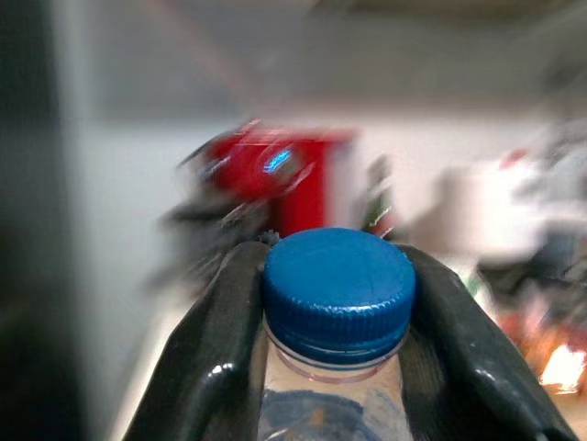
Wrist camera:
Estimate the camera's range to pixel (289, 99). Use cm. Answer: 84.7
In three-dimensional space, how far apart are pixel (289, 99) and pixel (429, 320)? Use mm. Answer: 832
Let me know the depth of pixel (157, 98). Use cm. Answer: 82.0
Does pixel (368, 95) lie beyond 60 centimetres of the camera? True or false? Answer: True
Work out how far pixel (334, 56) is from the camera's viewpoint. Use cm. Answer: 85.5
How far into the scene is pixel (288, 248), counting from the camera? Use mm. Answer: 82
